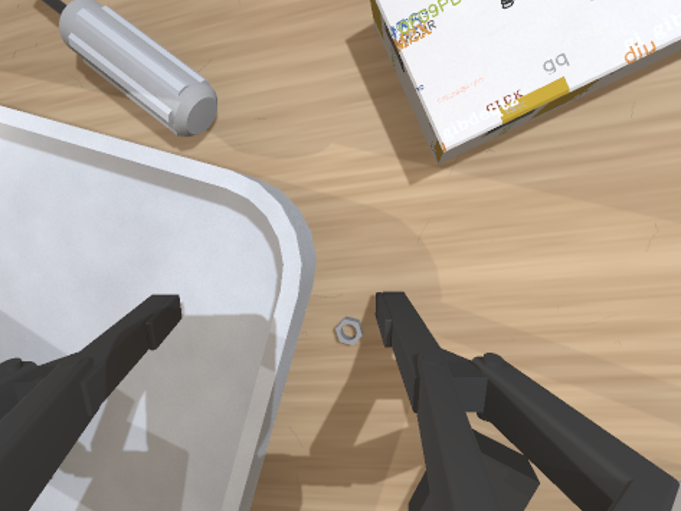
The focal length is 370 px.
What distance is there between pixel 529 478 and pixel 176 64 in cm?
19.8

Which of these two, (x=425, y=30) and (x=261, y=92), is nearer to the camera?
(x=425, y=30)

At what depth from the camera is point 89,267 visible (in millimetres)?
170

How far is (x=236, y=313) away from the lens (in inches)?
6.27

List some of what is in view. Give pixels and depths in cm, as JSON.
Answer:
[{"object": "screwdriver", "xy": [137, 65], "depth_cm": 13.6}, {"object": "nut", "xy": [346, 337], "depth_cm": 15.2}, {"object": "tray", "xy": [62, 271], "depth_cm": 17.3}]

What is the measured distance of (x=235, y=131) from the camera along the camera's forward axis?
6.14 inches

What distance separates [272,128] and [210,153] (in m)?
0.030

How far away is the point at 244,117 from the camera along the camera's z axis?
15.5cm

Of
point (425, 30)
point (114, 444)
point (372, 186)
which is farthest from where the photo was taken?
point (114, 444)

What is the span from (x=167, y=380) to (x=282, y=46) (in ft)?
0.505

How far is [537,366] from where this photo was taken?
0.469 ft

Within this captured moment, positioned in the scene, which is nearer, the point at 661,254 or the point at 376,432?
the point at 661,254

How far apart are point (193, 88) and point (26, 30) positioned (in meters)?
0.110

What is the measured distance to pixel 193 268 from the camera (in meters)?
0.161

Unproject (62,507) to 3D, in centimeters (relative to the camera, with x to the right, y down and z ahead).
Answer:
(-14.3, 12.9, 18.5)

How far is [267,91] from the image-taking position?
15.2 cm

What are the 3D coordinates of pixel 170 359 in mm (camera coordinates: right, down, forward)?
(-78, 47, 167)

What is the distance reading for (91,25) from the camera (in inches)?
5.41
